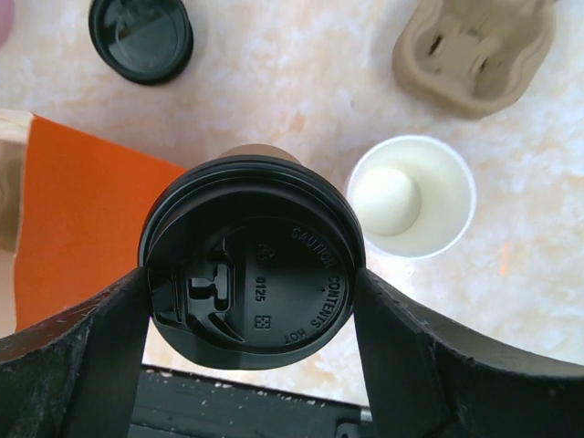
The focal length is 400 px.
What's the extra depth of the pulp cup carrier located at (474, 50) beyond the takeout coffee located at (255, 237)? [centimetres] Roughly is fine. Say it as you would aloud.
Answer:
Twenty-three centimetres.
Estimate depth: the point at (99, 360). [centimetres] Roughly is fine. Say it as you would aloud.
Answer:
Nine centimetres.
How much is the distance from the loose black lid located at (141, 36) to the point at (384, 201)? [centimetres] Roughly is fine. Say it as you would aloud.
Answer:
Twenty-eight centimetres.
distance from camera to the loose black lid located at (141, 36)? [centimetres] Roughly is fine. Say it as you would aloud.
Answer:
Thirty-seven centimetres.
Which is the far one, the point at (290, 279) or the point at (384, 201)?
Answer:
The point at (384, 201).
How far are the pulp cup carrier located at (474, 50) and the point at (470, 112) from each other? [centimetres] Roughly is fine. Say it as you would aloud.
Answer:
Seven centimetres.
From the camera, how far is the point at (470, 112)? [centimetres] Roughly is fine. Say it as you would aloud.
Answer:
Thirty-three centimetres.
